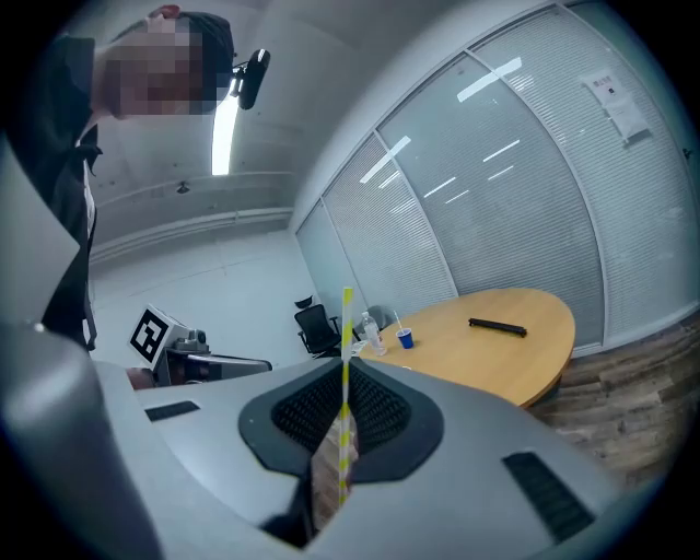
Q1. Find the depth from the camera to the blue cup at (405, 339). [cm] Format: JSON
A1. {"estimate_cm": 71.2}

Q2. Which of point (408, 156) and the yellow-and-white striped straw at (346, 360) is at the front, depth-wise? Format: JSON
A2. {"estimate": "yellow-and-white striped straw at (346, 360)"}

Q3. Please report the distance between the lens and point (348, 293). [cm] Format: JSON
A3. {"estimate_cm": 10.7}

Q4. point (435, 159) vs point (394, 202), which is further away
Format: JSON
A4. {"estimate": "point (394, 202)"}

